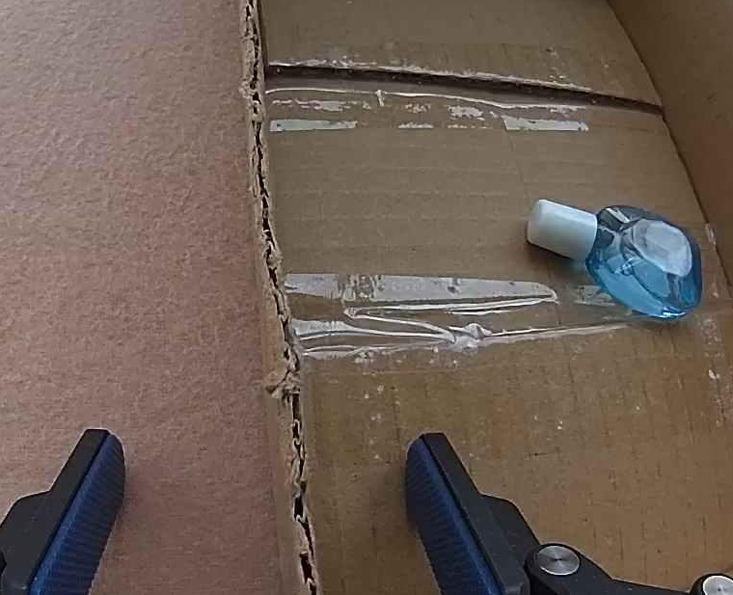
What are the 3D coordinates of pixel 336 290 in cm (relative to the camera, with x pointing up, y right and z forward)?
(0.2, -0.7, 14.4)

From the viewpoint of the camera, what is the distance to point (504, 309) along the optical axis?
0.152 metres

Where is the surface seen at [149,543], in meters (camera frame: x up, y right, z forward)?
(-0.054, -0.045, 0.115)

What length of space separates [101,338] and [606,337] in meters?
0.130

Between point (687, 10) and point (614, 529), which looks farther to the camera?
point (687, 10)

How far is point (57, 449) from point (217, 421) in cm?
3.7

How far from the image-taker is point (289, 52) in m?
0.168

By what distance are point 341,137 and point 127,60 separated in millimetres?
71

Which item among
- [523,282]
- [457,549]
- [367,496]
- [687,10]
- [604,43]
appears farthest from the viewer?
[604,43]

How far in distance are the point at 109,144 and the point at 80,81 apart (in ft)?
0.090

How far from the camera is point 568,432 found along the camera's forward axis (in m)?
0.141

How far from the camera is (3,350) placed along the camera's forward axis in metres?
0.121

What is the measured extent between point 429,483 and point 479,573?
0.028 m

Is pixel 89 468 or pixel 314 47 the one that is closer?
pixel 89 468

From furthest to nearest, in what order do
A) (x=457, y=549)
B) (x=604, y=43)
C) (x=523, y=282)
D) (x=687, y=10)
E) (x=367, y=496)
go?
(x=604, y=43) → (x=687, y=10) → (x=523, y=282) → (x=367, y=496) → (x=457, y=549)

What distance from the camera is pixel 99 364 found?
0.127m

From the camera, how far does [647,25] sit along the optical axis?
0.674 feet

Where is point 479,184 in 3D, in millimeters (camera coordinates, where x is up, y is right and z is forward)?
(32, 33, 168)

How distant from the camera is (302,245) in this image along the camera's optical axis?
0.147m

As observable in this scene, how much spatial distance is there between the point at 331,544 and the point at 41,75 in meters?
0.155

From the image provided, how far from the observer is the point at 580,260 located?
0.160 meters

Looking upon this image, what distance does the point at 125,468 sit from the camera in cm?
12.0

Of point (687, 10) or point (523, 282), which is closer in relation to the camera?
point (523, 282)
